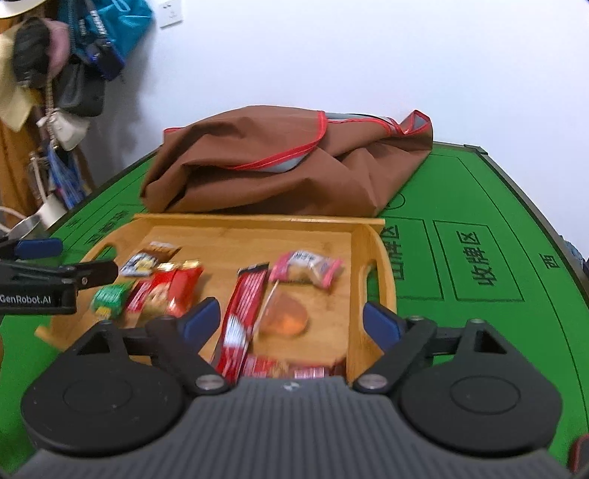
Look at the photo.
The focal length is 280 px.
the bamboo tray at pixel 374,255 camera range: 27.3 centimeters
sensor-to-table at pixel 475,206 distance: 40.5 centimeters
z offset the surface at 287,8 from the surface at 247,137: 17.3 centimeters
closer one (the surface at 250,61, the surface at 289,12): The surface at 289,12
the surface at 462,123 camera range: 62.9 centimeters
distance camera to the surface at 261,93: 71.6 centimeters
